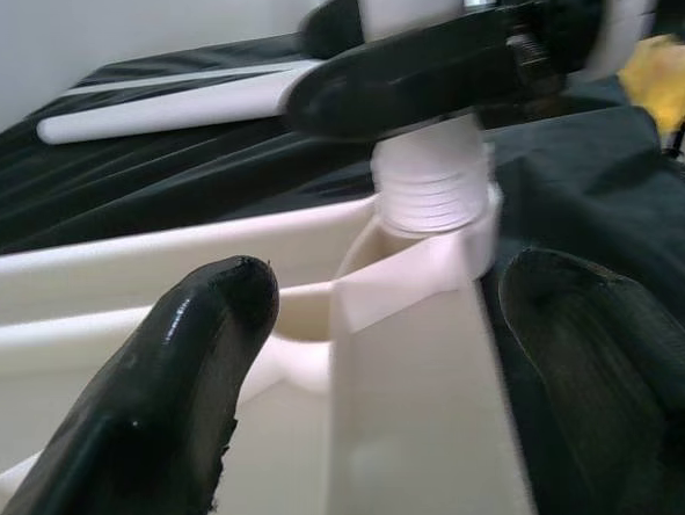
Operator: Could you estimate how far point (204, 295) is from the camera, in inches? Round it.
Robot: That's 3 in.
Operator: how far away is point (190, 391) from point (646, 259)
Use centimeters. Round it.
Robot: 23 cm or so.
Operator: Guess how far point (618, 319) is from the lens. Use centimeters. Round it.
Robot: It's roughly 7 cm from the lens.
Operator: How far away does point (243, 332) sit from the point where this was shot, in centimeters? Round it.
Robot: Maybe 8 cm.
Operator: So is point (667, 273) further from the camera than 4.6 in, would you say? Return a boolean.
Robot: true
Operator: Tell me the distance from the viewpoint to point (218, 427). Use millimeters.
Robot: Estimated at 72 mm.
